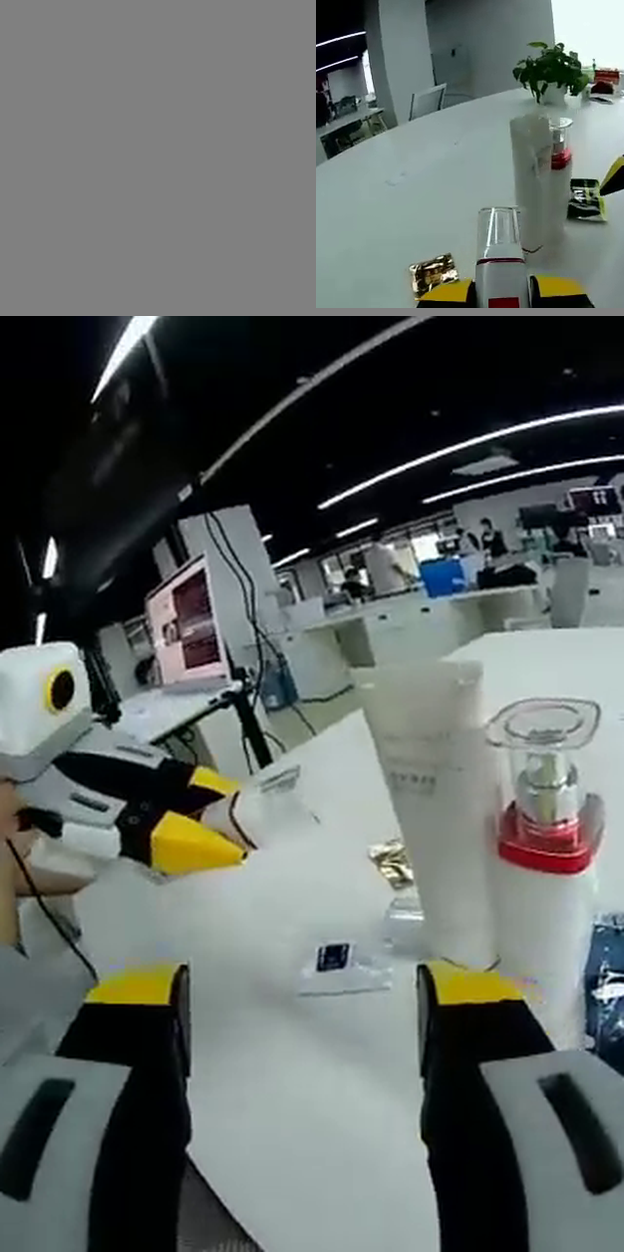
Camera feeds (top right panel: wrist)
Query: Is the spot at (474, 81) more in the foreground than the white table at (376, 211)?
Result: No.
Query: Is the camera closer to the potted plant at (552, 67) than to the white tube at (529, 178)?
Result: No.
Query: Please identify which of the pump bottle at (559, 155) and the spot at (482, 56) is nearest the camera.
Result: pump bottle at (559, 155)
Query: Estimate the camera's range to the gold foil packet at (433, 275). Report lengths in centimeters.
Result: 24.2
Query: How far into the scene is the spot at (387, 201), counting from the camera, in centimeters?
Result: 42.7
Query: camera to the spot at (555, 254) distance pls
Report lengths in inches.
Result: 9.2
